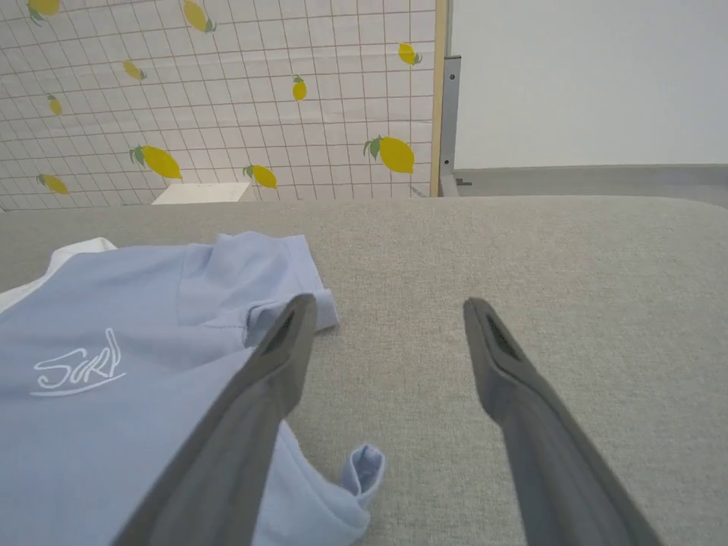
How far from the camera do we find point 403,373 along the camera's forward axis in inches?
9.01

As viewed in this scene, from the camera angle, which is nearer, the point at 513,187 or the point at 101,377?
the point at 101,377

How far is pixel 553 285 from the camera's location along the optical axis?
285 mm

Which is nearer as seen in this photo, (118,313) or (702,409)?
(702,409)

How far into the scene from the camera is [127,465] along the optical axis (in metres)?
0.180

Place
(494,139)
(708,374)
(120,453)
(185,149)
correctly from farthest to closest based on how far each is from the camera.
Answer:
1. (494,139)
2. (185,149)
3. (708,374)
4. (120,453)

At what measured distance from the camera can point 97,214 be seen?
434 mm

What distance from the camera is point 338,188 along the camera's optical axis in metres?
0.944

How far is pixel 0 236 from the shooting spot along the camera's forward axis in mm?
410

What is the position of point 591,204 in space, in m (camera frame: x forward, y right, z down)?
(0.382, 0.239, -0.072)

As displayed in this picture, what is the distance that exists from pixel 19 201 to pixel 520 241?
4.398ft

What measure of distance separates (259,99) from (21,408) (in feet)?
2.483

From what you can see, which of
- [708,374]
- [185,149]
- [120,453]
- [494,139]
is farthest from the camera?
[494,139]

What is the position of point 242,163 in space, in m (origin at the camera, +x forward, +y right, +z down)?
(0.920, -0.294, -0.267)

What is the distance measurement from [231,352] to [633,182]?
1.252m

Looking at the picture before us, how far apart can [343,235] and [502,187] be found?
0.888m

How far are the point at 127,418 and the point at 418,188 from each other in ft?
2.643

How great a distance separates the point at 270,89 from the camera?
2.628ft

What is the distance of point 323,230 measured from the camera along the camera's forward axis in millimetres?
366

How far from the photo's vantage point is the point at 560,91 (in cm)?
91.7

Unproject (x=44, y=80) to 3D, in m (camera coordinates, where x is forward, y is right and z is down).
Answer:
(0.826, -0.712, -0.429)

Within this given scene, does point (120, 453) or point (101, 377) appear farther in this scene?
point (101, 377)

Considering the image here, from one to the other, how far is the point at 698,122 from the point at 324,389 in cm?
124.2
